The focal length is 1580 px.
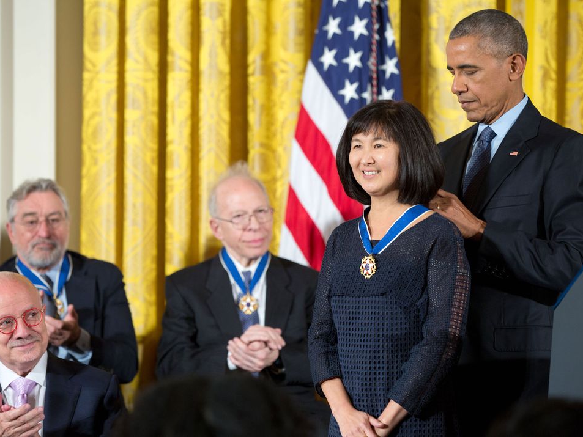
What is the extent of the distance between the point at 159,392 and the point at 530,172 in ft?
10.1

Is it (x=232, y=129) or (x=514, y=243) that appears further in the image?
(x=232, y=129)

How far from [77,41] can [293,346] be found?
2.99m

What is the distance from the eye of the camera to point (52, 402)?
5.31 metres

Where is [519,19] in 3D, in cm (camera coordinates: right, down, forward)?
(127, -111, 883)

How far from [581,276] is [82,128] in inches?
242

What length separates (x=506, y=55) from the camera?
522 cm

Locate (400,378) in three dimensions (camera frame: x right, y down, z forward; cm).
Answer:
(31, 45, 445)

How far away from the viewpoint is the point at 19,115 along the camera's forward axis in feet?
29.6

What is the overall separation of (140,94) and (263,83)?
754 millimetres

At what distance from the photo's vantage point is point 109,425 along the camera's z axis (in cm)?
542

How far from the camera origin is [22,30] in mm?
9010

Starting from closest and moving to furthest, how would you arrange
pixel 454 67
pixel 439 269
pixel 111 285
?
pixel 439 269 < pixel 454 67 < pixel 111 285

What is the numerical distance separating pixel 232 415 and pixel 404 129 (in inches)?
103

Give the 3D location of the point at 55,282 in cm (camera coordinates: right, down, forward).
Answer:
(-119, 32, 797)

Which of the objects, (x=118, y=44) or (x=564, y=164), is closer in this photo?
(x=564, y=164)

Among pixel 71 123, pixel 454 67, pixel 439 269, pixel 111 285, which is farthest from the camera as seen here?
pixel 71 123

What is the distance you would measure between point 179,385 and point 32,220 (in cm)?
600

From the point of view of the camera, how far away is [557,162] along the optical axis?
16.4 ft

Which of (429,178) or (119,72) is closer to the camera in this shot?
(429,178)

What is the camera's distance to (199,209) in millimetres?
9303

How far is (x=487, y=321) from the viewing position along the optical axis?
5.10 metres

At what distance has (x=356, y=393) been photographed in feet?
15.0
